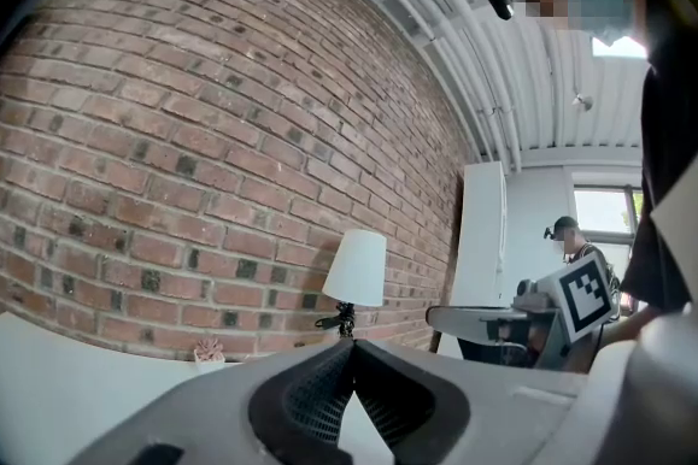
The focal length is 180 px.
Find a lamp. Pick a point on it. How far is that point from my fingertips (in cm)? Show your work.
Where the fingertips would meet: pixel (366, 335), depth ≈ 11.0 cm
Lamp: pixel (357, 268), depth ≈ 41.1 cm
Ahead = object depth − fingertip depth = 41.1 − 11.0 = 30.1 cm
Right of the fingertips ≈ 0.0 cm
Down from the fingertips ≈ -1.7 cm
Total distance = √(ahead² + right² + down²) = √(30.1² + 0.0² + (-1.7)²) = 30.1 cm
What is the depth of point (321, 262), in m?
0.50
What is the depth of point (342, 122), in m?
0.50
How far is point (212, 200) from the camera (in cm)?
31.0
